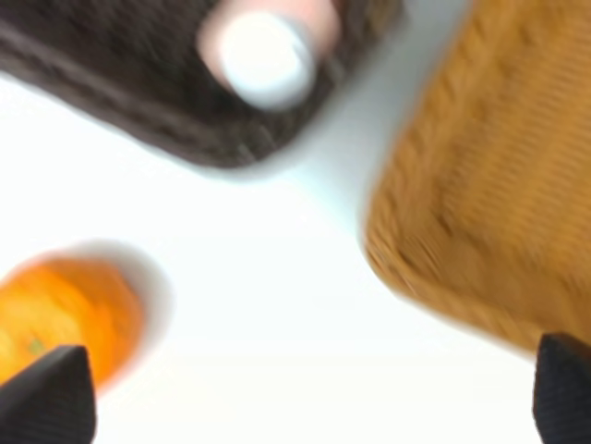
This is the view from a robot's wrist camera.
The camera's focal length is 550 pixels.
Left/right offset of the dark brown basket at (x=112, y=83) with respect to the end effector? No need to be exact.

About 68 millimeters left, I think.

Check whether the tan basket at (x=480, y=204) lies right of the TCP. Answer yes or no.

Yes.

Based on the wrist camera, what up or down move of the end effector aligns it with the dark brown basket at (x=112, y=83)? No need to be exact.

It's 45 millimeters up.

